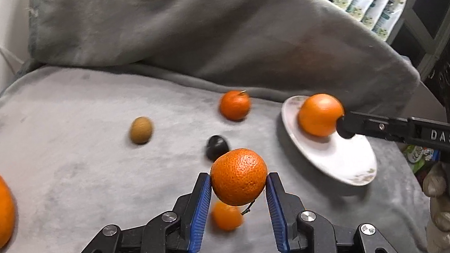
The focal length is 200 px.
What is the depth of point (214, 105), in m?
0.28
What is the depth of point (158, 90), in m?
0.26
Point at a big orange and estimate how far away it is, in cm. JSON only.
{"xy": [238, 174], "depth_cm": 10.9}
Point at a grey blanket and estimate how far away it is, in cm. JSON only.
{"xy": [181, 3], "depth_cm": 20.7}
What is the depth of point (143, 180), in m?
0.17
